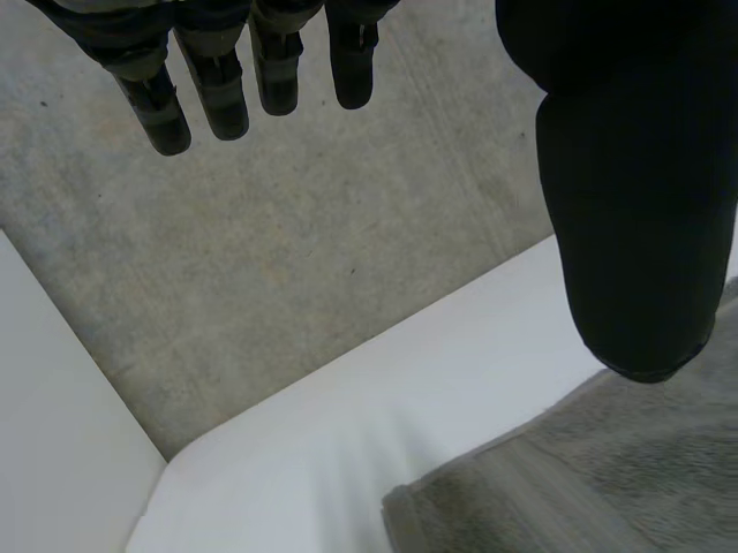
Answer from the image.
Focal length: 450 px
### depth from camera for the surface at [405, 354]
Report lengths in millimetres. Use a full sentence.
The photo places the surface at [405, 354] at a depth of 580 mm.

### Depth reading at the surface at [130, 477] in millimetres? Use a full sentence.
From where the picture was taken, the surface at [130, 477] is about 532 mm away.

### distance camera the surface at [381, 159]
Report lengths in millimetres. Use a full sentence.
The distance between the camera and the surface at [381, 159] comes out to 628 mm.

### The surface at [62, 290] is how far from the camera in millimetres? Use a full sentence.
The distance between the lens and the surface at [62, 290] is 583 mm.

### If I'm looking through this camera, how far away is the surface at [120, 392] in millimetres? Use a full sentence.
The camera is separated from the surface at [120, 392] by 613 mm.

